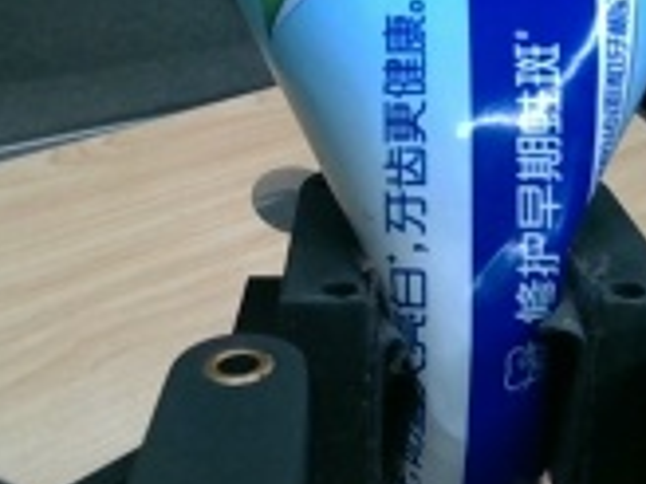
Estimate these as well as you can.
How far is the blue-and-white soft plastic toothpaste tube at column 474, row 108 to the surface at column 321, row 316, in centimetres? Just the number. 2.4
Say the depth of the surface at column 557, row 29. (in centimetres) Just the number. 7.5
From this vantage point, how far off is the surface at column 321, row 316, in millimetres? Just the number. 79
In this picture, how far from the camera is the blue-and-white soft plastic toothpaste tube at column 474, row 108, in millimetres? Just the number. 77
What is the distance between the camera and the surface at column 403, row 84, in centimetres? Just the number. 7.7
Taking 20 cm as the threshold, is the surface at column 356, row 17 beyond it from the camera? no
